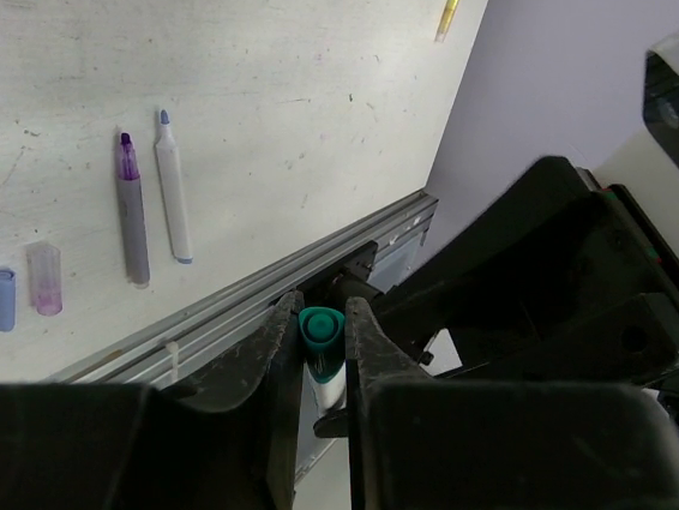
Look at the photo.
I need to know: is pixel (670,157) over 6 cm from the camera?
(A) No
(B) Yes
(B) Yes
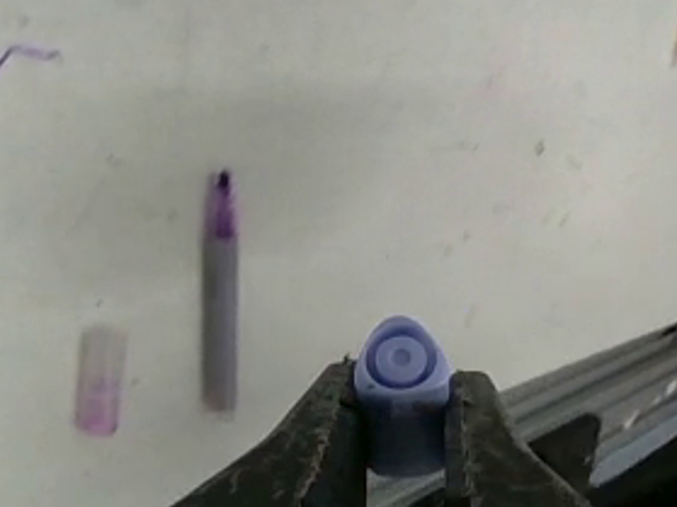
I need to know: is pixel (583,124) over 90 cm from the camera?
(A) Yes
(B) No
(B) No
